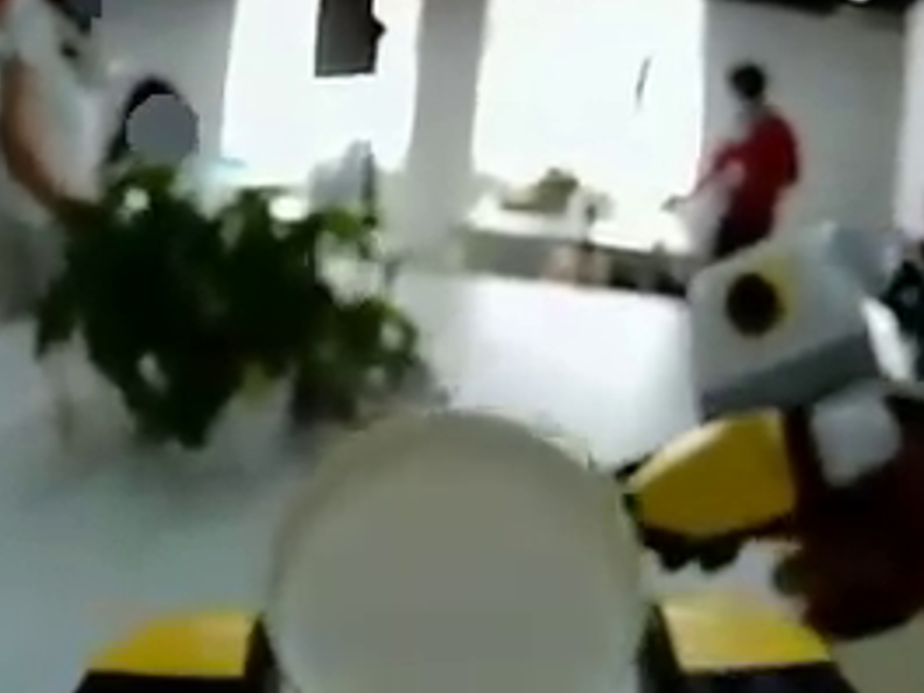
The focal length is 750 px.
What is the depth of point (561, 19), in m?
5.030
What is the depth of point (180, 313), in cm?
64.5
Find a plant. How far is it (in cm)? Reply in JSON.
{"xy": [197, 302], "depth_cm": 62.5}
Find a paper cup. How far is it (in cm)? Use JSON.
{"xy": [453, 617], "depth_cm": 9.3}
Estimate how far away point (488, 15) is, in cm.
514.3
